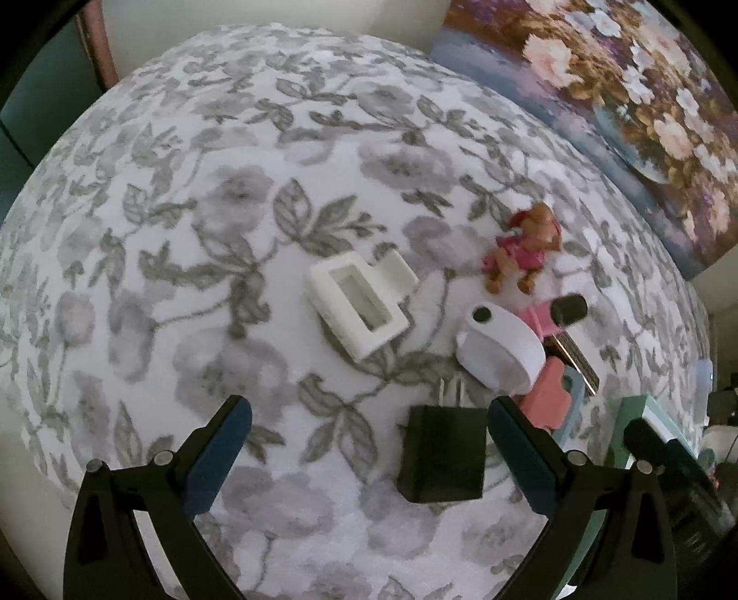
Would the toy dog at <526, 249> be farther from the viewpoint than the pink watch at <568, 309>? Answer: Yep.
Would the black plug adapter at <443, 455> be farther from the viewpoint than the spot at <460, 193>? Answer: Nope.
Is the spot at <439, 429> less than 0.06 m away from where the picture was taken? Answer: Nope.
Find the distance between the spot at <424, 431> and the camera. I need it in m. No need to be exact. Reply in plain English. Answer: Looking through the camera, the spot at <424, 431> is about 0.13 m away.
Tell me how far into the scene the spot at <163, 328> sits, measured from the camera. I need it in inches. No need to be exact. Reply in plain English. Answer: Relative to the camera, the spot at <163, 328> sits at a depth of 6 in.
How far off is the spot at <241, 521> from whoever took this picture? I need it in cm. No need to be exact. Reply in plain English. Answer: The spot at <241, 521> is at a depth of 12 cm.
